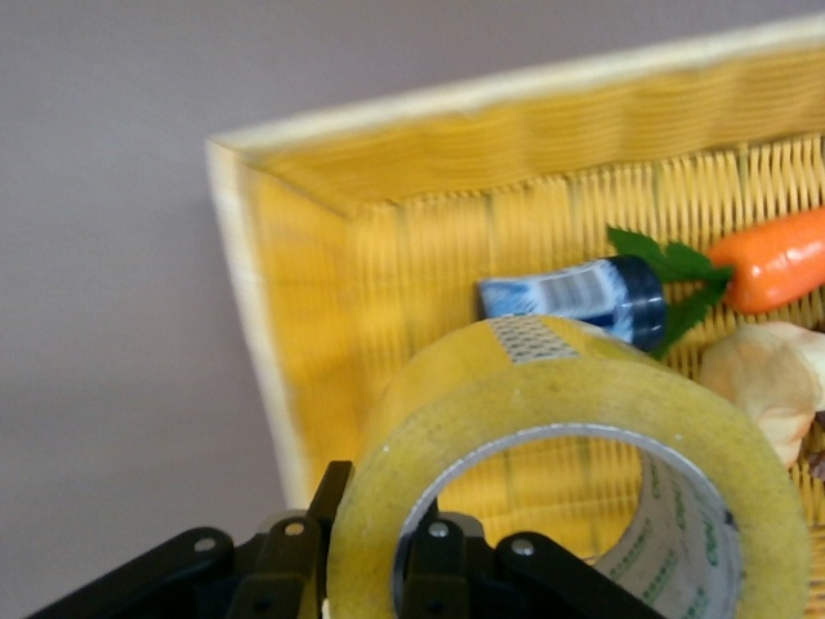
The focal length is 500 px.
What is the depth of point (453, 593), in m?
0.090
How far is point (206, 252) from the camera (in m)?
0.260
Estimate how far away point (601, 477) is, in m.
0.279
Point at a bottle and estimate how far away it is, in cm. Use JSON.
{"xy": [614, 293], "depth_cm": 21.6}
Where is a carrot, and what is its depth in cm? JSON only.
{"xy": [775, 257], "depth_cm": 22.4}
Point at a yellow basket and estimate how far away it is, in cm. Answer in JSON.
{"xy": [368, 216], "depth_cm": 25.0}
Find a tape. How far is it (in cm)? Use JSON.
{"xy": [714, 540], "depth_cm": 12.6}
